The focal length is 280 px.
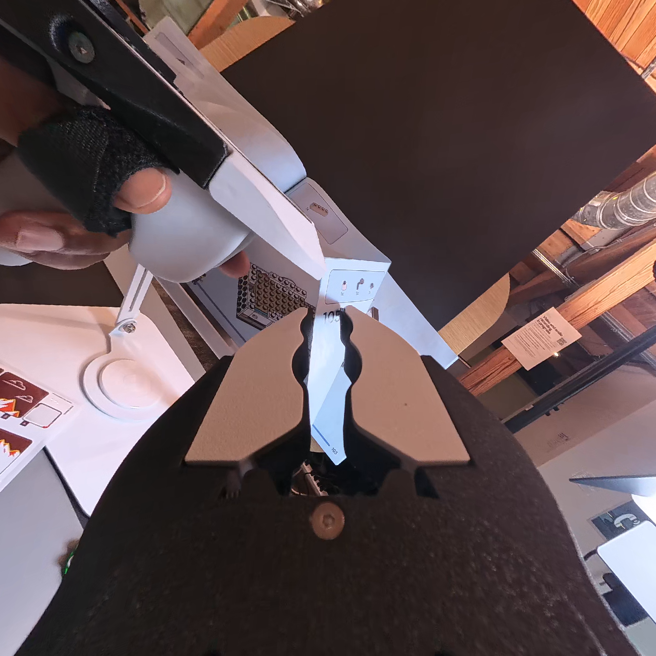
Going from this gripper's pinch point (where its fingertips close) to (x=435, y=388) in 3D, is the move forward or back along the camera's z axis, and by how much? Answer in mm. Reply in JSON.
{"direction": "back", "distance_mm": 62}

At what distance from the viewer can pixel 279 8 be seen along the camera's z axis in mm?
4058

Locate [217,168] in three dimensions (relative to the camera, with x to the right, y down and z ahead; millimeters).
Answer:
(-34, -49, 86)

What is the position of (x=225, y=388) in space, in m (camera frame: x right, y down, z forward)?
(-0.031, 0.018, 0.082)

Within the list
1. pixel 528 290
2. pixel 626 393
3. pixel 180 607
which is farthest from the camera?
pixel 528 290

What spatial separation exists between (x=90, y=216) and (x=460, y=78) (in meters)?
0.309

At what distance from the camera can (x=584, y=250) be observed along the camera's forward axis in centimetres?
332.8

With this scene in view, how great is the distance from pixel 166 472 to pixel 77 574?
0.061 feet

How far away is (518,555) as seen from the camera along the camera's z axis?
1.80 inches

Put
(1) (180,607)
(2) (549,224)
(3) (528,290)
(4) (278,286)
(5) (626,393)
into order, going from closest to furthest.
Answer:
(1) (180,607) → (4) (278,286) → (2) (549,224) → (5) (626,393) → (3) (528,290)

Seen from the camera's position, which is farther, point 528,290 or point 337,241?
point 528,290

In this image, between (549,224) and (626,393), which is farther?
(626,393)

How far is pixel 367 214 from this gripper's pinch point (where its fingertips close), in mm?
121

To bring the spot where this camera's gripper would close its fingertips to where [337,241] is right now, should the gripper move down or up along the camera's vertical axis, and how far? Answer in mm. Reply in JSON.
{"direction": "up", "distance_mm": 59}

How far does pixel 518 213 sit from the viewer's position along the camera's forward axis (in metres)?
0.235

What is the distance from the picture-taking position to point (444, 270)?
0.742ft

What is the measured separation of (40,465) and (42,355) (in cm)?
10.1

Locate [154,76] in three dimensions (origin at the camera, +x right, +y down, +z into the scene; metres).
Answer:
(-0.045, -0.065, 0.071)

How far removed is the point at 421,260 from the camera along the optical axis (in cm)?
22.5

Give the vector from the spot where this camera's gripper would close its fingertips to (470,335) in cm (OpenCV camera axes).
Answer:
(11.7, 1.5, 8.2)

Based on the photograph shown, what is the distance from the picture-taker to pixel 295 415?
74 millimetres

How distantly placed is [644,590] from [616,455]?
4691 mm

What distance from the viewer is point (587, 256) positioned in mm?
3164

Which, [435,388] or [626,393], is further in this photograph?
[626,393]

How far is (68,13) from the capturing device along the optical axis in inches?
2.46

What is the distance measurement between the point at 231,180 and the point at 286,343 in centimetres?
5.7

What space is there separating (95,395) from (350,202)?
29.2cm
